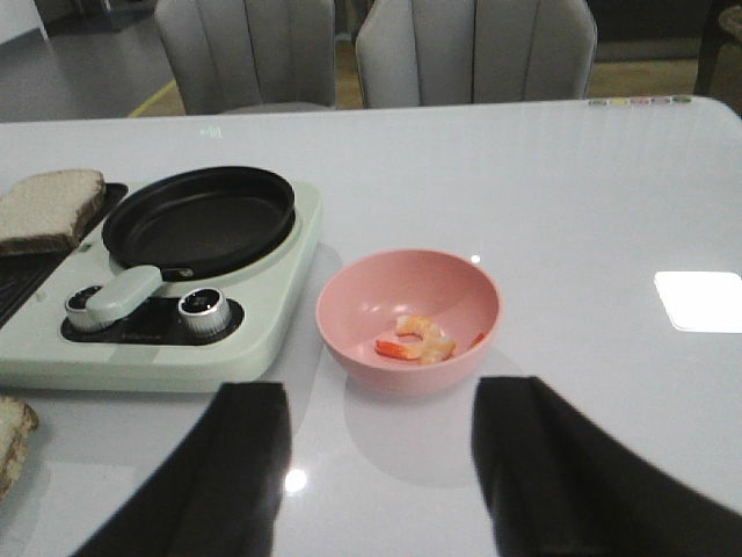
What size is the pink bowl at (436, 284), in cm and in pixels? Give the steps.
Physical span ≈ 12.5 cm
Edge pixels: (317, 322), (496, 322)
Span in pixels = 496 - 317 = 179 px
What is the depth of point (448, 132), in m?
0.77
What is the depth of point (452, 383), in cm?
37.7
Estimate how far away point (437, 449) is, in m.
0.38
